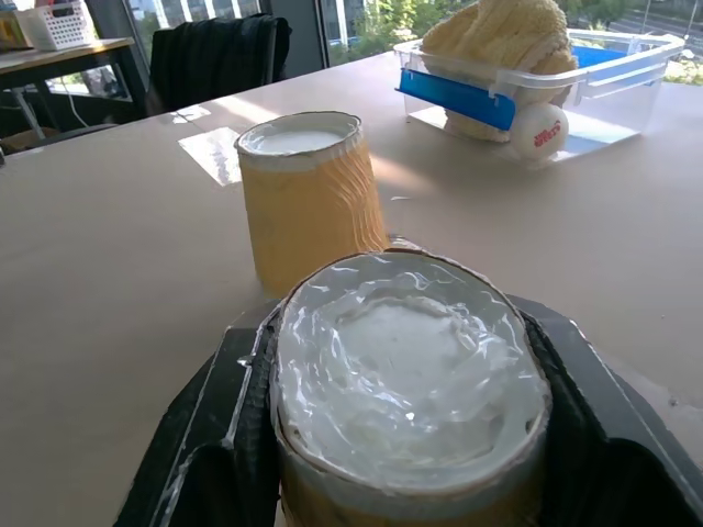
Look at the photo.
Given 1 inch, is the spot at x=472, y=355 nearer the camera than that? Answer yes or no.
No
Kindly provide the distance between the spot at x=264, y=378 and the spot at x=597, y=365.
2 inches
The spot at x=320, y=176: less than 10 inches from camera? Answer yes or no.
Yes
Roughly how far is the spot at x=480, y=355 from the spot at x=289, y=123 in the actual scene?
My estimate is 6 inches.
Does the camera see the spot at x=415, y=305 at a greater distance than the spot at x=289, y=123? Answer yes or no.
No
Estimate the camera's range to the spot at x=264, y=378.
3 inches or so.
Tell me the distance between the camera and the spot at x=480, y=355.
Depth: 3 inches.
If you measured straight from the spot at x=320, y=176 to the spot at x=472, y=355 with a ruler, what would you get?
4 inches
